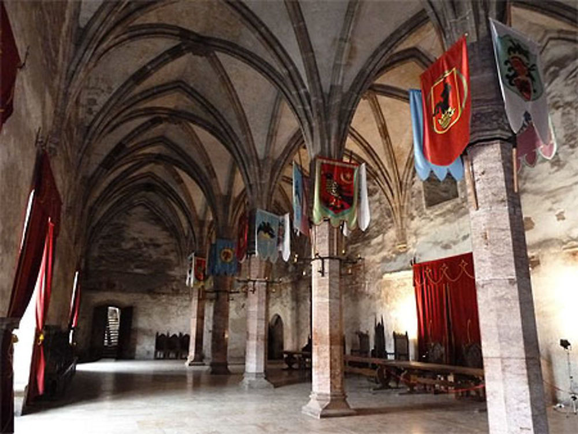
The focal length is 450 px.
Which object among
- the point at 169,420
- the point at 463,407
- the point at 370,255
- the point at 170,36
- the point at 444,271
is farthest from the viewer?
the point at 370,255

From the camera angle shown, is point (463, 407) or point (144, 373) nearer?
point (463, 407)

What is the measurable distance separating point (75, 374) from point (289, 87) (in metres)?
11.6

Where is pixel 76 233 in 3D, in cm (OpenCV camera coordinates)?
(-727, 55, 1534)

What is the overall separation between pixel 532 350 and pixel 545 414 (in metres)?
0.64

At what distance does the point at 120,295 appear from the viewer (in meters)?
23.7

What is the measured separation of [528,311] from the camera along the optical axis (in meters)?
4.88

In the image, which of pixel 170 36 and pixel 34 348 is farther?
pixel 170 36

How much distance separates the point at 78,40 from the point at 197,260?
11.7 metres

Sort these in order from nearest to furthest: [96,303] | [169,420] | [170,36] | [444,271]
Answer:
[169,420] < [170,36] < [444,271] < [96,303]

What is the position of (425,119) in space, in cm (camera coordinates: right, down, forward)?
(190, -136, 625)

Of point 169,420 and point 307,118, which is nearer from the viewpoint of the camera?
point 169,420

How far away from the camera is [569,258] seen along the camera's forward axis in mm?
9328

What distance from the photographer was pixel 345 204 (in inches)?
348

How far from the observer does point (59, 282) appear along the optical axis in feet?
39.5

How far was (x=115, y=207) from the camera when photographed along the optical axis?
76.3 ft

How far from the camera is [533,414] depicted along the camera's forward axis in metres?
4.55

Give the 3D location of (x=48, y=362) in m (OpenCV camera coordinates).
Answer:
(-5.04, 3.04, 9.41)

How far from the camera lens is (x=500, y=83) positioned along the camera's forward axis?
546cm

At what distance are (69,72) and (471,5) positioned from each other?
6.82 metres

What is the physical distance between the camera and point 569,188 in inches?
378

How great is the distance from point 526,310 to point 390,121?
10068 mm

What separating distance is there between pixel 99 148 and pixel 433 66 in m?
12.7
